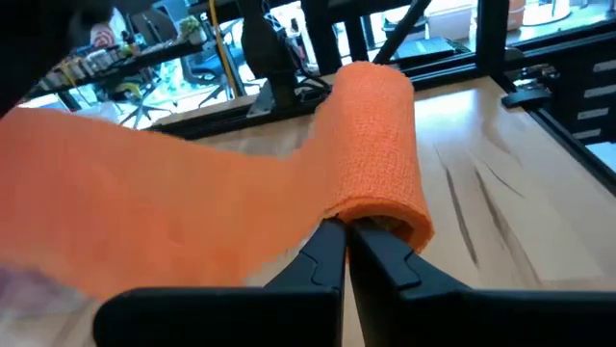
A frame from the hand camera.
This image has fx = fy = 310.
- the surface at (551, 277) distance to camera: 24.7cm
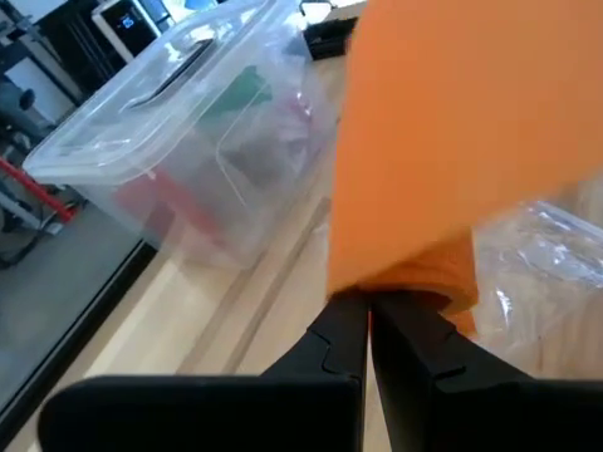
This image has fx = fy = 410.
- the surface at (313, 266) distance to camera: 35.4cm
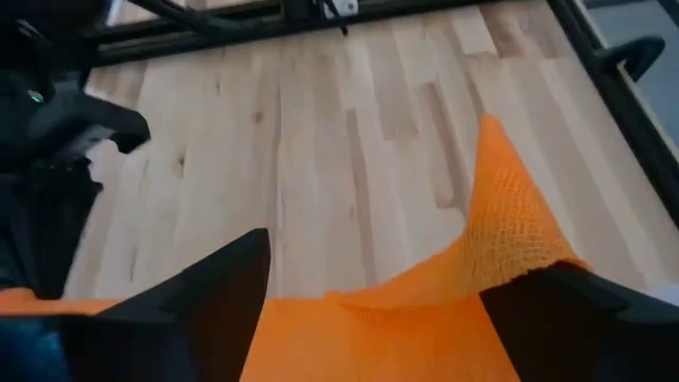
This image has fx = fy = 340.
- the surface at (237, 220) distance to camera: 40.3cm
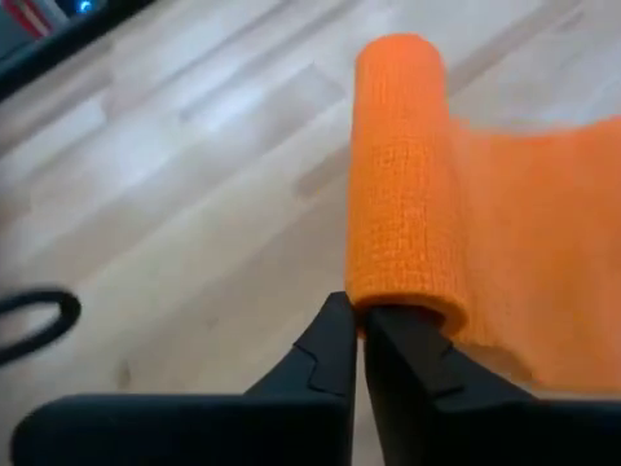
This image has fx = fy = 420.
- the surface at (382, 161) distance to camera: 11.0cm
